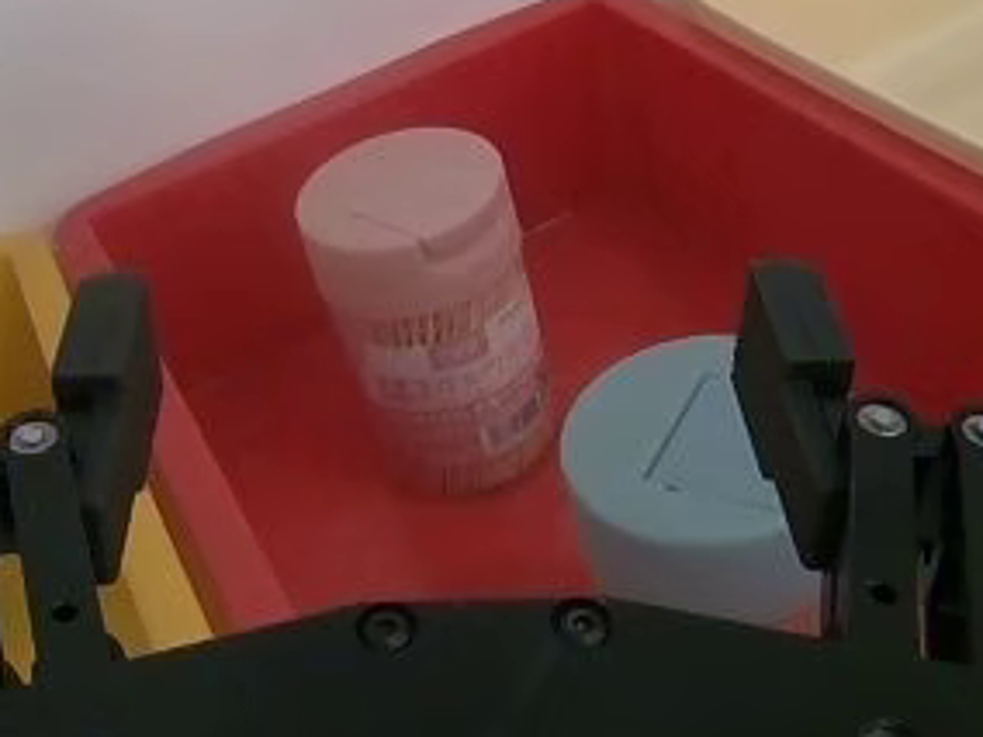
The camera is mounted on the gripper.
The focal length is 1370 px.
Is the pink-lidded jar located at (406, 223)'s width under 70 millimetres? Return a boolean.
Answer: True
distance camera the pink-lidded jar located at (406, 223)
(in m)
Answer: Close to 0.308 metres.
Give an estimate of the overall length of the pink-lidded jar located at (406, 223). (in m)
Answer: Maybe 0.090 metres.
